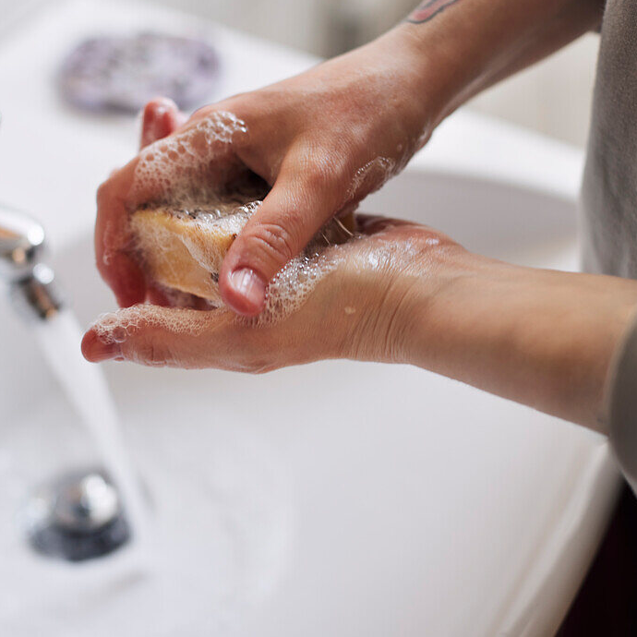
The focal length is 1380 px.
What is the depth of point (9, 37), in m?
0.988
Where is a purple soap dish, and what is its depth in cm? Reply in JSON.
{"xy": [138, 71], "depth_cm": 94.4}
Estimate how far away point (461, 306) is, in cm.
54.3
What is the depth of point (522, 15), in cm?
66.1
